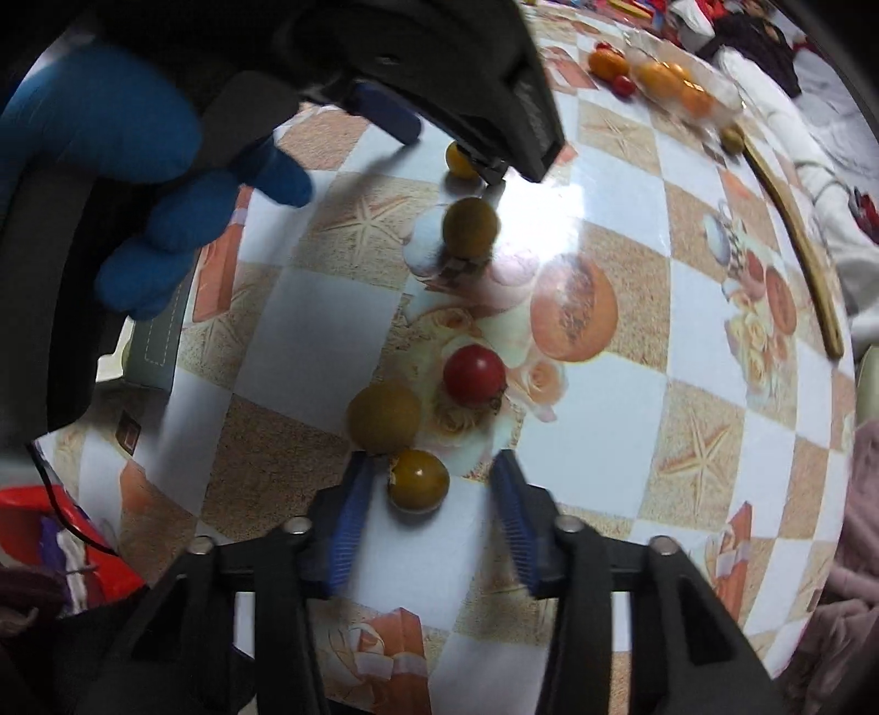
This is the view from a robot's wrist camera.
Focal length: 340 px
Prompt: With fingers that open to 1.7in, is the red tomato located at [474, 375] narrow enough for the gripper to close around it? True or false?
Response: true

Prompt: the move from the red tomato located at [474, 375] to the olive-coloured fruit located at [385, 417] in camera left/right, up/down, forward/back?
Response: left 1.2in, down 0.5in, back 0.2in

